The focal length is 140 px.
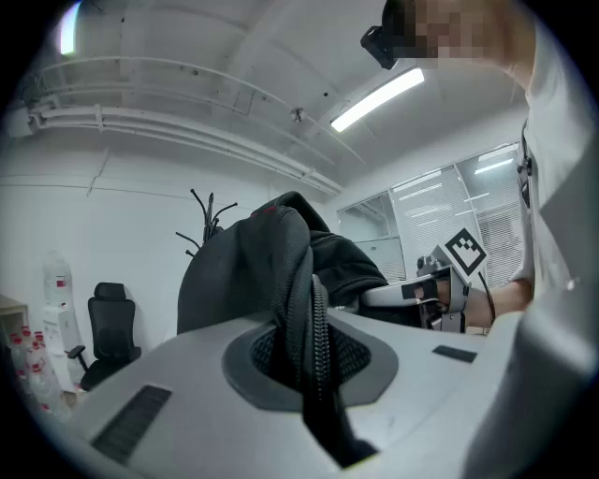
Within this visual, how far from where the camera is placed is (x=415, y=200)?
6.201 feet

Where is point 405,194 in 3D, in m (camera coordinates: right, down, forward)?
(1.743, -0.731, 1.986)

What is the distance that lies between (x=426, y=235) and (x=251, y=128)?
3354 millimetres

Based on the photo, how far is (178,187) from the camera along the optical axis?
134.0 cm

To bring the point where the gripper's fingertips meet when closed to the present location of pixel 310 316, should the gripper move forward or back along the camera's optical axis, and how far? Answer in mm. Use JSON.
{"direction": "back", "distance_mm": 21}

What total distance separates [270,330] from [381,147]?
306.5 centimetres

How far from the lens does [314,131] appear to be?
7.069 ft

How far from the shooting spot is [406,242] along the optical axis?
78.93 inches

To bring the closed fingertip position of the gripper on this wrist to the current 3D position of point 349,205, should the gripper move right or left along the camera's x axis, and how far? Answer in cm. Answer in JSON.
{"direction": "right", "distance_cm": 92.3}

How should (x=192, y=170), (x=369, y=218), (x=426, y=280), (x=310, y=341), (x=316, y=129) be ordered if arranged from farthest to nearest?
(x=369, y=218) → (x=316, y=129) → (x=192, y=170) → (x=426, y=280) → (x=310, y=341)

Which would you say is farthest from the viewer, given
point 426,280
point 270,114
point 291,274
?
point 270,114

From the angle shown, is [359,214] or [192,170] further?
[359,214]

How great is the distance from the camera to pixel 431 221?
1725mm

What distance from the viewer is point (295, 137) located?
198.0 centimetres

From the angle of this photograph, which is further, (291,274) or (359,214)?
(359,214)

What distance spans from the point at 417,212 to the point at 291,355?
2.641m

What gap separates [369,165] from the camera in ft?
7.607

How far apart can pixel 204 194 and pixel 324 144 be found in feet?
7.763

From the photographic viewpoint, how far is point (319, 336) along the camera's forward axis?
0.258 ft

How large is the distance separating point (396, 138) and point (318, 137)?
143.3cm

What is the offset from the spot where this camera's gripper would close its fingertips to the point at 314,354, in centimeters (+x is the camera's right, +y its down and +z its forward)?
(0.0, 2.0, -3.6)

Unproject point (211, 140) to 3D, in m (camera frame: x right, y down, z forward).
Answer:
(-1.037, -1.135, 1.293)

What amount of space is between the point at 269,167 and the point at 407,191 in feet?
7.362

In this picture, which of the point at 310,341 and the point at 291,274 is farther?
the point at 291,274

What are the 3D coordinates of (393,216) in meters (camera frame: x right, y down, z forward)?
(1.658, -0.383, 2.258)

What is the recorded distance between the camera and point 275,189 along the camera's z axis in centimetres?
229.1

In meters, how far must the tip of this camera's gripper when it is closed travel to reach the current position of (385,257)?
2.993
